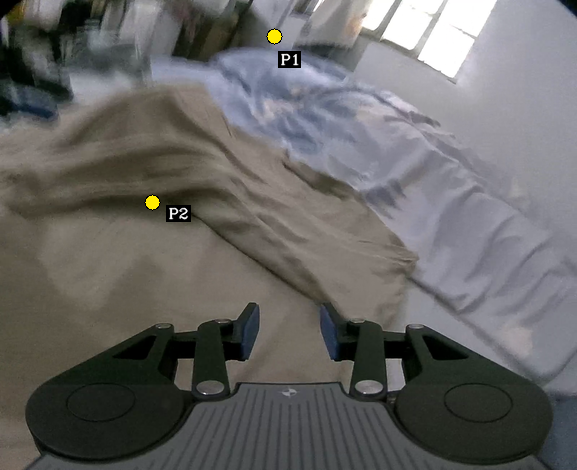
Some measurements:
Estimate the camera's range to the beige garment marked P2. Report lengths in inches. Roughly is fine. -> 9 inches
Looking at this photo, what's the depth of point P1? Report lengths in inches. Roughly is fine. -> 46 inches
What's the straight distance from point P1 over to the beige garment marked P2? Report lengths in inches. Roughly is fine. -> 56 inches
